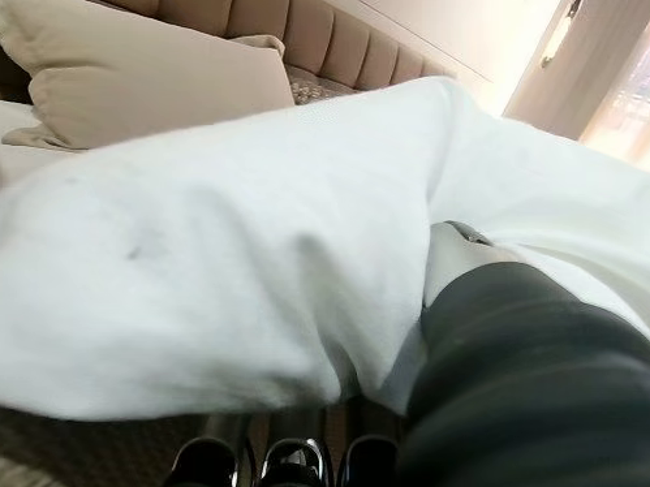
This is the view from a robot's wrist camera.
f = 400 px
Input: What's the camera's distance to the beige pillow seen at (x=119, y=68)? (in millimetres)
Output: It's roughly 731 millimetres from the lens.
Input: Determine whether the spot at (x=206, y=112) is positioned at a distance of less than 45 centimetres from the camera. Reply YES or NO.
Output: NO.
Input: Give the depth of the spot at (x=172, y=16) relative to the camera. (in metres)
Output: Roughly 0.980 metres from the viewpoint.
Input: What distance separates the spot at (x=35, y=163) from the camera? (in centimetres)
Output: About 59.0 centimetres from the camera.
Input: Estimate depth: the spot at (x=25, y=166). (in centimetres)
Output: 58.1 centimetres or so.
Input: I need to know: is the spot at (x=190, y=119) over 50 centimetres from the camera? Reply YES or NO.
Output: YES.
